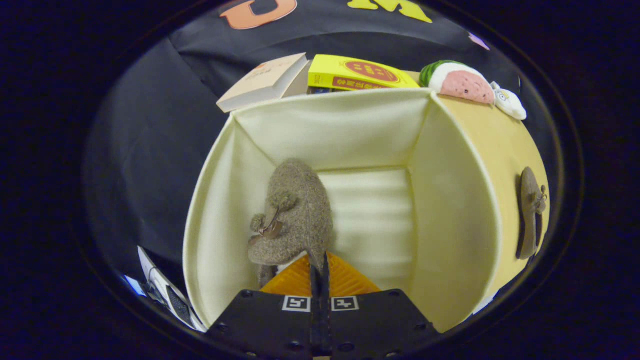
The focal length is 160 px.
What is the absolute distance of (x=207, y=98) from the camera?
533 millimetres

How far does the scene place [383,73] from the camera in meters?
0.274

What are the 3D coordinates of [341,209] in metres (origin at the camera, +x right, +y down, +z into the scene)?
(0.023, 0.042, 0.214)

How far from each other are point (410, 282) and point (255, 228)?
0.674 feet

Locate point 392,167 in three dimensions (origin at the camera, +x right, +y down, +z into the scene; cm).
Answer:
(9.5, -2.4, 21.2)

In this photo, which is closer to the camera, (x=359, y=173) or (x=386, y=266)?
(x=386, y=266)

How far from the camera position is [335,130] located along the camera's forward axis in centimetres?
14.8

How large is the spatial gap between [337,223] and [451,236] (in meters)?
0.143

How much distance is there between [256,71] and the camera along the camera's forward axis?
33.2cm

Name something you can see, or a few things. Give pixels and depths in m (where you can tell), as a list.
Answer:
- tan book [265,82]: 0.250 m
- watermelon plush [457,81]
- yellow book [357,74]: 0.248 m
- open cream fabric storage box [215,200]: 0.104 m

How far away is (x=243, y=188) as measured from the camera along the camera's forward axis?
0.142 meters

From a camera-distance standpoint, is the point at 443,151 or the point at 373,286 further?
the point at 443,151

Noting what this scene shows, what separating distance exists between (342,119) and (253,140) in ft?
0.318

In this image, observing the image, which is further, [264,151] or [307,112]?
[264,151]

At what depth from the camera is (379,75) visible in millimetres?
261

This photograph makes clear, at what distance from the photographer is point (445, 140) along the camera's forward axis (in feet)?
0.320

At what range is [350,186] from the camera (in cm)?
22.2

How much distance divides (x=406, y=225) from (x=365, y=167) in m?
0.106
